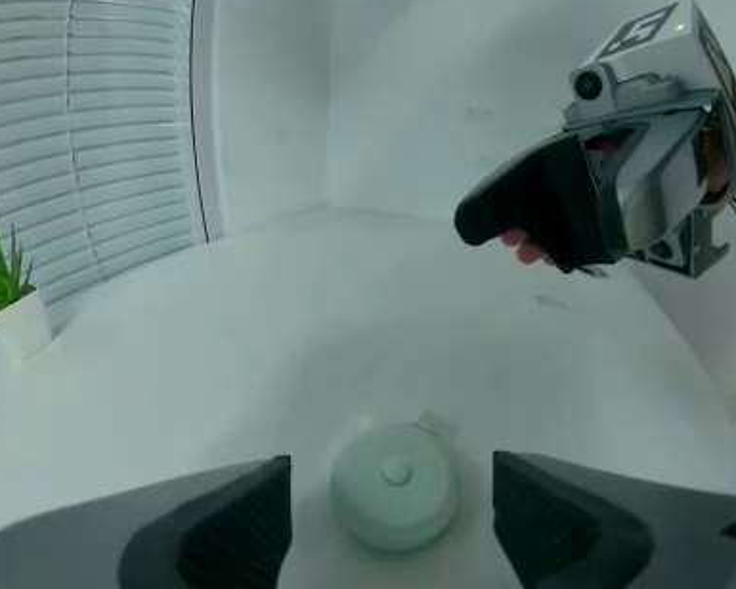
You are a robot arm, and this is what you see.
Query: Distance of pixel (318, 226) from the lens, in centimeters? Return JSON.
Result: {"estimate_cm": 49.1}
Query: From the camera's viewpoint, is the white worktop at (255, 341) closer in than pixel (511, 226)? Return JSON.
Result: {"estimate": false}
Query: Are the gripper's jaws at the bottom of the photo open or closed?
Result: The jaws are open, with a gap between them.
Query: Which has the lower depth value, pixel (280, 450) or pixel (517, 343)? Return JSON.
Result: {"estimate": "pixel (280, 450)"}
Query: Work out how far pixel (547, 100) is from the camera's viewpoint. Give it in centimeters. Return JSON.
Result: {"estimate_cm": 37.2}
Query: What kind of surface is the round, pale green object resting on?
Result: A plain white surface
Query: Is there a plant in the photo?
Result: Yes, there is a green plant at the left edge.
